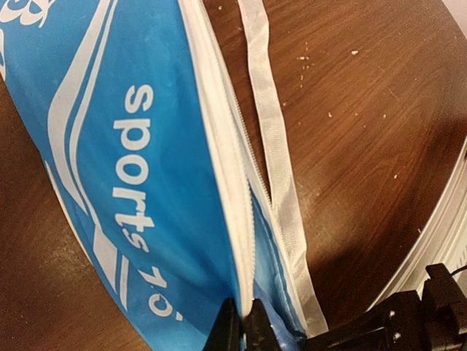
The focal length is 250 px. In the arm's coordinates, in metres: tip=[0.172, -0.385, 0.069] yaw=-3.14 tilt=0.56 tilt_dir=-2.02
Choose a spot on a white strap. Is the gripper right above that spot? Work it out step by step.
White strap: at (284, 200)
Where the gripper would land: (217, 271)
Offset right in the image ≈ 0.045 m
Offset up in the image ≈ 0.046 m
Image right, in the arm's axes = (cos(yaw), sin(yaw)) = (cos(-3.14), sin(-3.14)) = (-1.000, -0.002)
Image up, in the arm's axes = (-sin(yaw), cos(yaw)) = (0.002, -1.000)
Move = offset right × image right + offset up × image up = 0.045 × (-1.000, -0.002) + 0.046 × (0.002, -1.000) = (-0.045, -0.046) m
Goal = tip + move = (0.172, -0.385) + (-0.045, -0.046) = (0.127, -0.431) m
Length of the move = √((-0.045)² + (-0.046)²) = 0.064 m
Lined up (within 0.02 m)? 0.064 ≥ 0.02, so no
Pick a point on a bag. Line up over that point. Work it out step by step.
Bag: at (119, 84)
Where the gripper would land: (217, 271)
Offset right in the image ≈ -0.062 m
Offset up in the image ≈ 0.107 m
Image right, in the arm's axes = (cos(yaw), sin(yaw)) = (cos(-3.14), sin(-3.14)) = (-1.000, -0.002)
Image up, in the arm's axes = (-sin(yaw), cos(yaw)) = (0.002, -1.000)
Move = offset right × image right + offset up × image up = -0.062 × (-1.000, -0.002) + 0.107 × (0.002, -1.000) = (0.062, -0.107) m
Goal = tip + move = (0.172, -0.385) + (0.062, -0.107) = (0.234, -0.492) m
Length of the move = √(0.062² + (-0.107)²) = 0.124 m
Lined up before moving (within 0.02 m)? 0.124 ≥ 0.02, so no
